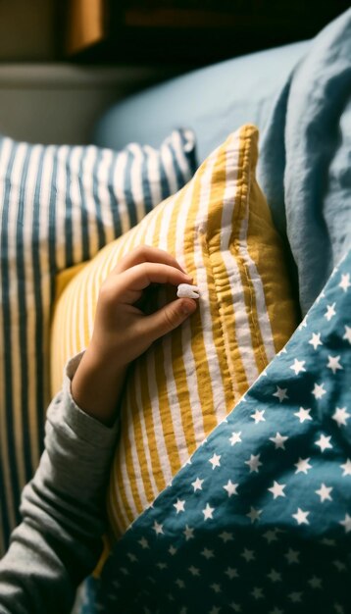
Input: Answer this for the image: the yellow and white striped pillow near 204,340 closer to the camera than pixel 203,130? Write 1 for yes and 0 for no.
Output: 1
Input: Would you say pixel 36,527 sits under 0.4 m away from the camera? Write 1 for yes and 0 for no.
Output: 0
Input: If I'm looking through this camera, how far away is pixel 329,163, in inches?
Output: I'd say 31.9 in.
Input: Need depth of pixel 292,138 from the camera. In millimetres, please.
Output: I'd estimate 846 mm.
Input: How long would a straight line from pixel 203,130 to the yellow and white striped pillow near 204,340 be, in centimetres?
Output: approx 36.7 cm
